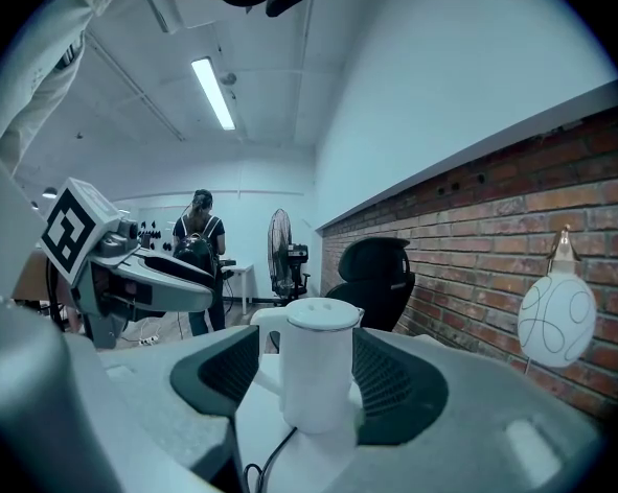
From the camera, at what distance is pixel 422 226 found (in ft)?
2.222

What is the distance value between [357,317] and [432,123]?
724 millimetres

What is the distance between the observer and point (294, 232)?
2794 millimetres

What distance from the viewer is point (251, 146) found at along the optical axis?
2697 mm

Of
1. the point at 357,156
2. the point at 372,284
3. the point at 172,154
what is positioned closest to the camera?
the point at 372,284

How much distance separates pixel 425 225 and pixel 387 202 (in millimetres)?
364

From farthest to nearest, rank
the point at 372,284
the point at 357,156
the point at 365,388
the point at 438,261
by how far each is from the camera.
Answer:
the point at 357,156
the point at 438,261
the point at 372,284
the point at 365,388

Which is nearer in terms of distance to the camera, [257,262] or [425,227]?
[425,227]

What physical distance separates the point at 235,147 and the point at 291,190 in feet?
4.667

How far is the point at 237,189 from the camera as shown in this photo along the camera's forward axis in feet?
8.786

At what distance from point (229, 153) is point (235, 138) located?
344 mm

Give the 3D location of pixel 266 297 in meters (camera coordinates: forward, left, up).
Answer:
(2.735, 0.769, -0.910)

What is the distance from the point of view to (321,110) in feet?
6.083

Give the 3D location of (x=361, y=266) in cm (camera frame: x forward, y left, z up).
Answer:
(54.2, -18.3, -7.1)

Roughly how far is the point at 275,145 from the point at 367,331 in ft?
11.127

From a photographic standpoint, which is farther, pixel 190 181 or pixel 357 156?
pixel 190 181

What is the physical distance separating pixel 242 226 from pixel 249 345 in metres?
2.892

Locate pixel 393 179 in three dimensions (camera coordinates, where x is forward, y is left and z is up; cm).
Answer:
(71.3, -42.1, 33.7)

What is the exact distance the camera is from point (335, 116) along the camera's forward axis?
64.09 inches

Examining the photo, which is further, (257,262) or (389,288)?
(257,262)

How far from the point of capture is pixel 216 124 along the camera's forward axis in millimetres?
2269

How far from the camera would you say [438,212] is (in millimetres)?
584

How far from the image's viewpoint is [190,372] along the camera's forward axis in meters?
0.037
